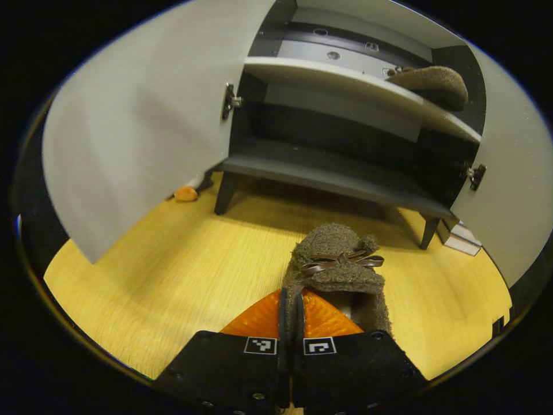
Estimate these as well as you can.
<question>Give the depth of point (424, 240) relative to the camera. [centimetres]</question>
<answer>About 31.5 cm.</answer>
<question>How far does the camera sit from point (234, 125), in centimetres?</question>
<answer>About 28.2 cm.</answer>
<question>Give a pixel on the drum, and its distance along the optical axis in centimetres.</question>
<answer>No drum visible.</answer>
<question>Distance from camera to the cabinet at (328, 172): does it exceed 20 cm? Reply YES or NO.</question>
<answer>YES.</answer>
